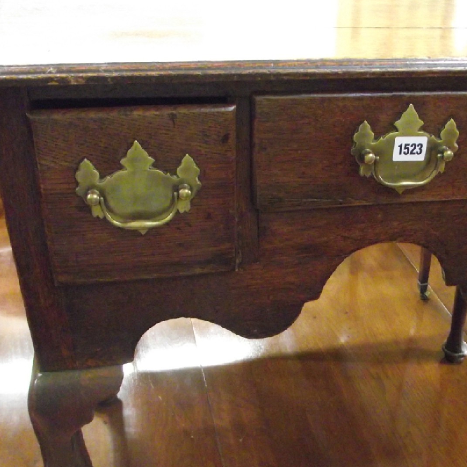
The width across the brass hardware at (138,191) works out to 10.6 cm.
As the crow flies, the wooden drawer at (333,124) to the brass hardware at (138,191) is 18.3 cm.
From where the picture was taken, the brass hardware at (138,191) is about 92.2 cm away.
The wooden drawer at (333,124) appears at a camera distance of 94.8 cm.
